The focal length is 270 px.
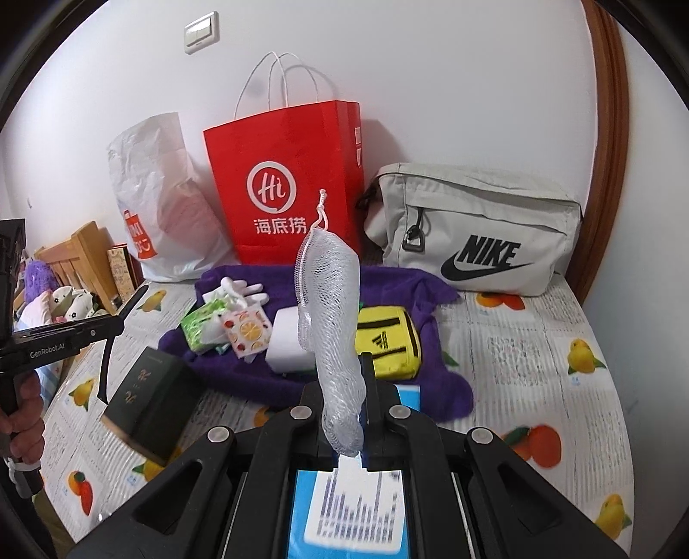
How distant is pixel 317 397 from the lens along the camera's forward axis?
87 millimetres

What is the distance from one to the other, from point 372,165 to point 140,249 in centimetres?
47.1

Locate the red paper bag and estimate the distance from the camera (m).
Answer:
(284, 180), 0.354 m

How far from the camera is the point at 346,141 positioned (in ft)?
1.09

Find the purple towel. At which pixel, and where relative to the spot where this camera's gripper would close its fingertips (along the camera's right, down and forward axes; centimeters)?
(241, 378), offset (-11.4, 5.4, 12.1)

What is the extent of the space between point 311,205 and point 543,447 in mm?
428

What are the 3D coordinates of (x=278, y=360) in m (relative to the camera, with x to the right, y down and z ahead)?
(-0.077, 0.073, 0.271)

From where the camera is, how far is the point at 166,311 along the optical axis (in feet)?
1.31

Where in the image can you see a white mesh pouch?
[329,301]

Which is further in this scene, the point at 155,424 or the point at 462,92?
the point at 462,92

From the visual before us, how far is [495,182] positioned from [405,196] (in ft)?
0.46

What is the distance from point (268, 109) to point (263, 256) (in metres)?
0.29

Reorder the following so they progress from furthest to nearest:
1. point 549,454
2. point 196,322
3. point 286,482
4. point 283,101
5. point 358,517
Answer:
point 283,101, point 196,322, point 549,454, point 358,517, point 286,482

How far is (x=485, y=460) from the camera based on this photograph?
5.1cm

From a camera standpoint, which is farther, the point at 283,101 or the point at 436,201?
the point at 283,101

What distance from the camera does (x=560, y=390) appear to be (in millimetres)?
230

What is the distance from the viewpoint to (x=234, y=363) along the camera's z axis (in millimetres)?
302

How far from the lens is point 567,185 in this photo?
364mm

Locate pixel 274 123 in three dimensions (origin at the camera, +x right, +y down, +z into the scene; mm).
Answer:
(-105, -235, 303)

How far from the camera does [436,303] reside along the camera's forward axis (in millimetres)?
367
